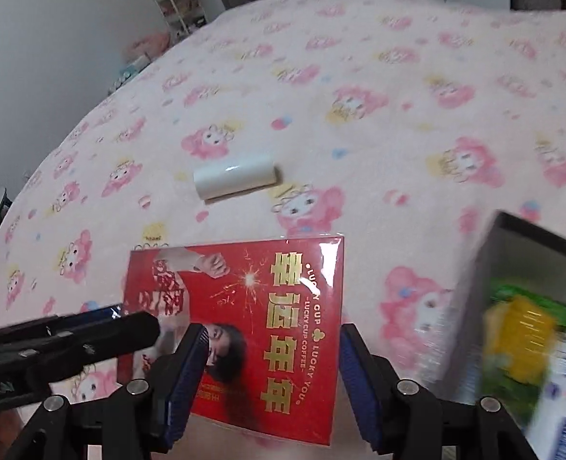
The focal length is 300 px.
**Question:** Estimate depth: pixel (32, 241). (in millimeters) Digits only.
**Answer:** 357

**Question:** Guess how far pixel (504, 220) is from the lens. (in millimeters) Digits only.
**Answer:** 156

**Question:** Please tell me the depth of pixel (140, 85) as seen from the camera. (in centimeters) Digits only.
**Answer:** 52.9

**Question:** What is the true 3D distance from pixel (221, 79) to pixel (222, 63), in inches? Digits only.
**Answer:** 2.6

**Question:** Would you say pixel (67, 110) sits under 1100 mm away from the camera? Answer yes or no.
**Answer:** Yes

